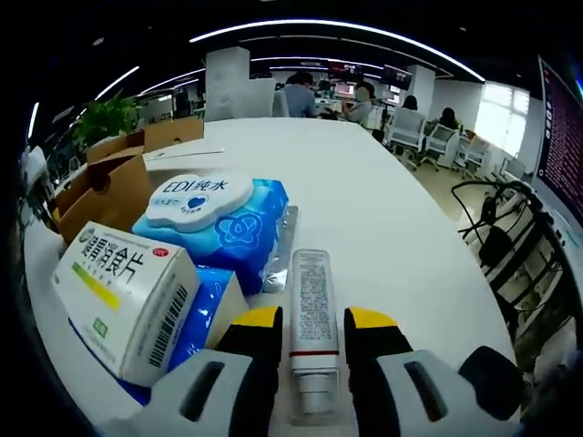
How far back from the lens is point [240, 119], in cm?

83.8 centimeters

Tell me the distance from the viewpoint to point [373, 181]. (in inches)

12.6 inches

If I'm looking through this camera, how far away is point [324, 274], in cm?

11.2 centimeters

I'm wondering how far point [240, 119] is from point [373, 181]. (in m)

0.820 meters

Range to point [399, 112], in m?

2.053 meters

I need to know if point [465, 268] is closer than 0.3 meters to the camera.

yes

